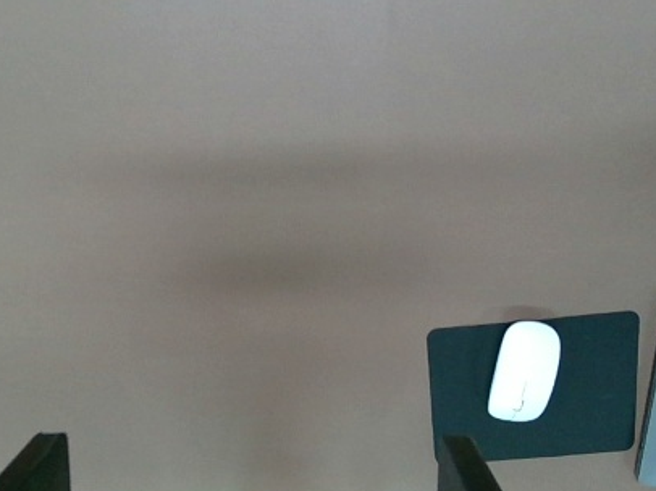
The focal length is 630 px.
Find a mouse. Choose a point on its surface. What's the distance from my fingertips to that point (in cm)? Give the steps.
Where the fingertips would meet: at (255, 448), depth ≈ 16.4 cm
Mouse: at (532, 349), depth ≈ 60.3 cm
Ahead = object depth - fingertip depth = 60.3 - 16.4 = 43.9 cm
Right of the fingertips ≈ 24.0 cm
Down from the fingertips ≈ 7.1 cm
Distance = sqrt(ahead^2 + right^2 + down^2) = sqrt(43.9^2 + 24.0^2 + 7.1^2) = 50.5 cm
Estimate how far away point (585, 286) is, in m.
0.599
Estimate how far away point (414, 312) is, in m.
0.617
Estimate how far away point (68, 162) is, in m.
0.588
